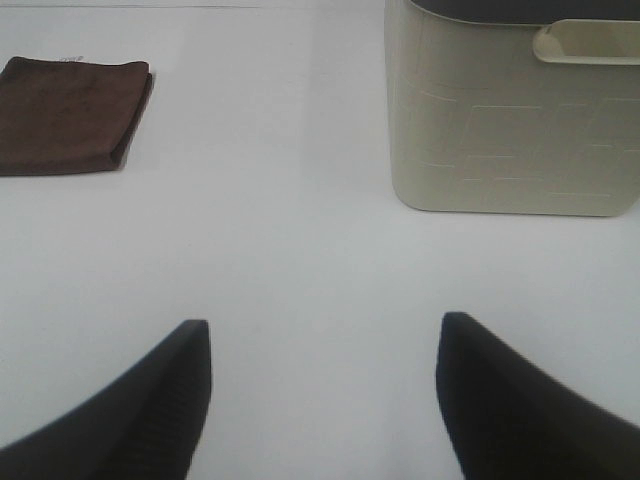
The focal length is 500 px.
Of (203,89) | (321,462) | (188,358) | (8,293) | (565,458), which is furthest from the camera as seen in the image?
(203,89)

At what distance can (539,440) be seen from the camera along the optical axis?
72 mm

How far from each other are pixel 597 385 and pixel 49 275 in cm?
43.0

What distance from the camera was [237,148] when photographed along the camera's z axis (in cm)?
51.2

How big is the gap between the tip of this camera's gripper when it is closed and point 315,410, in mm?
248

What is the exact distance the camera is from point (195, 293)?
0.406 m

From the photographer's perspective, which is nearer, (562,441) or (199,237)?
(562,441)

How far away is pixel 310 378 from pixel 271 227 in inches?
5.64

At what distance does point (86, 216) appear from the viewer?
17.92 inches

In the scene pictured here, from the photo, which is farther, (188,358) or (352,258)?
(352,258)

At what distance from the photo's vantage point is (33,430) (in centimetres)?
33.8

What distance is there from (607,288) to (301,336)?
0.251 meters

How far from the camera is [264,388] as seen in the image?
0.357m

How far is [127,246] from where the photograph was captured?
43.5 cm

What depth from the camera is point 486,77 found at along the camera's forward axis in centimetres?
33.3

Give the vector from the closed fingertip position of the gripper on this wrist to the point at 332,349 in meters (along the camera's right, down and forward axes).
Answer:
(0.009, 0.064, 0.256)

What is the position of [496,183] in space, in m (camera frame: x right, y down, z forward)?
(0.148, -0.033, 0.421)

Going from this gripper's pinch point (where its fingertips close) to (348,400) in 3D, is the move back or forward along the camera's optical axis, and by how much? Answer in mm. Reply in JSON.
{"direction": "forward", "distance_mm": 232}

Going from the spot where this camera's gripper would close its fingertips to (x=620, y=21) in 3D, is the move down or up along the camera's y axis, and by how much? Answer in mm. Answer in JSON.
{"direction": "up", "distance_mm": 148}

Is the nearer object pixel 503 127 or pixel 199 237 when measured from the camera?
pixel 503 127

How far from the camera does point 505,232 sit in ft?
1.463

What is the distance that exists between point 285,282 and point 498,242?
189 millimetres

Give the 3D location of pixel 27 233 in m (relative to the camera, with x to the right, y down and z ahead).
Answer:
(-0.256, 0.009, 0.443)

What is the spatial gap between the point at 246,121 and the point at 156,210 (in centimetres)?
14.4

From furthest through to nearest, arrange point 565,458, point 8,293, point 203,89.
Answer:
point 203,89 → point 8,293 → point 565,458

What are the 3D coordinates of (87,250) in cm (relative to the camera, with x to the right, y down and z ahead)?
(-19.9, 2.4, 43.2)

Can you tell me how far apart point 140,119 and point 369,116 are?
0.808ft
